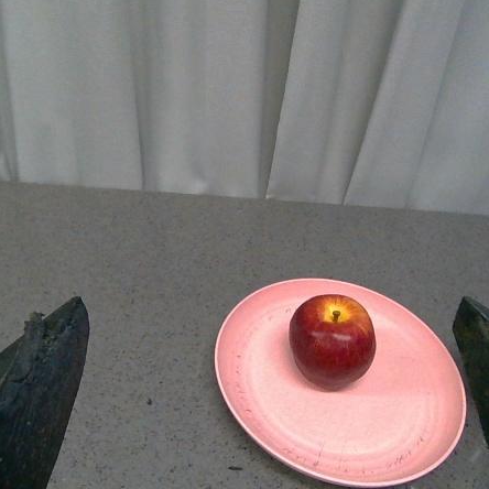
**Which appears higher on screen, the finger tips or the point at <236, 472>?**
the finger tips

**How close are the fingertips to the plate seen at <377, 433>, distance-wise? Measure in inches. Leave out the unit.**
13.1

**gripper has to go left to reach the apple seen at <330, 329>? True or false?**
false

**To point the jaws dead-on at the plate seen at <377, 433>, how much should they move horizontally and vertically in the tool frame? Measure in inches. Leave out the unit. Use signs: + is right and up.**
(4.7, -10.6)

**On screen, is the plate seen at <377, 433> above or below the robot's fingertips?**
below

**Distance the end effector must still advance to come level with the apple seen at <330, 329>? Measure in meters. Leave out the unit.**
0.205

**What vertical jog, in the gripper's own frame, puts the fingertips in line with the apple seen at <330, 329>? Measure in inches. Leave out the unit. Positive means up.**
-7.7

